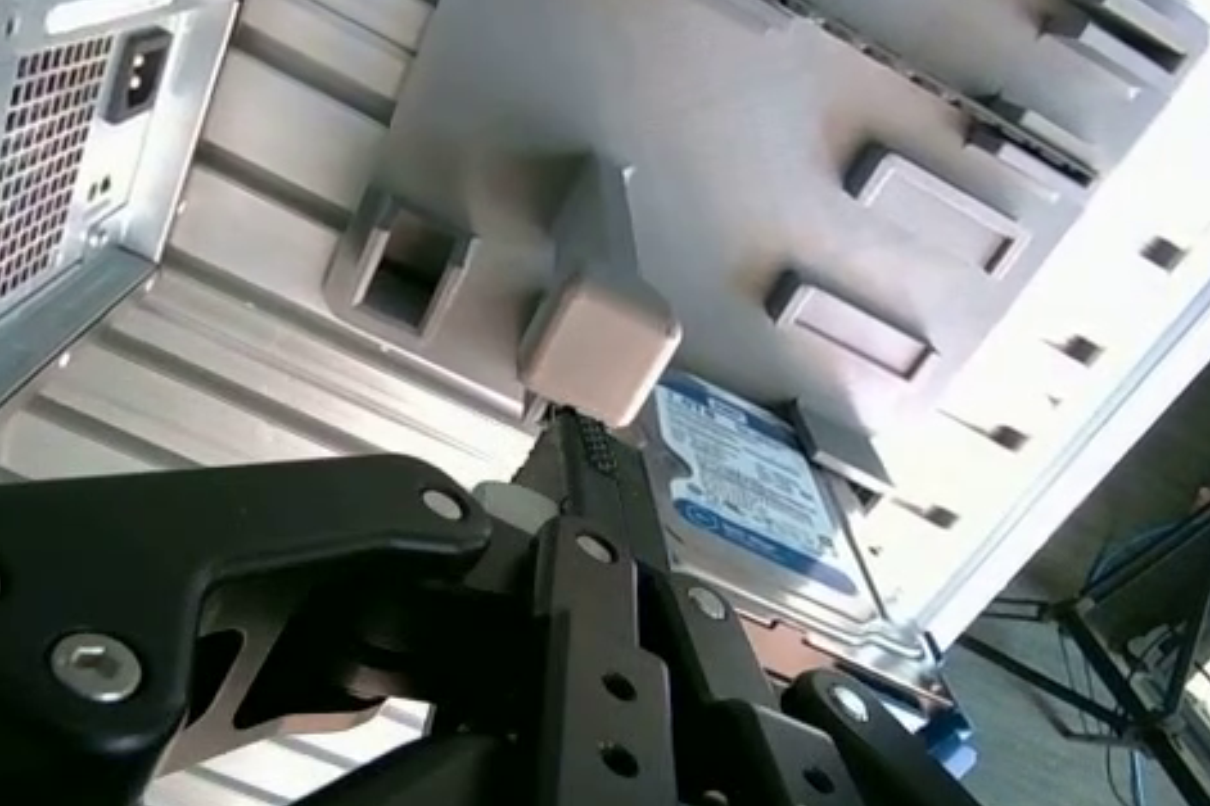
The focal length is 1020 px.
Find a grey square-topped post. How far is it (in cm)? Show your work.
Position in the image: (599, 340)
Edges: (552, 275), (671, 310)
Size in pixels = sqrt((671 - 552)^2 + (310 - 275)^2) = 124 px
True size: about 2.6 cm
Distance from the camera = focal length * true size / size in pixels = 1020 * 2.6 / 124 = 21.4 cm
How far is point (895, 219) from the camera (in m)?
0.325
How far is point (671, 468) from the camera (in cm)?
28.3
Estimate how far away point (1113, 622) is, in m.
1.313
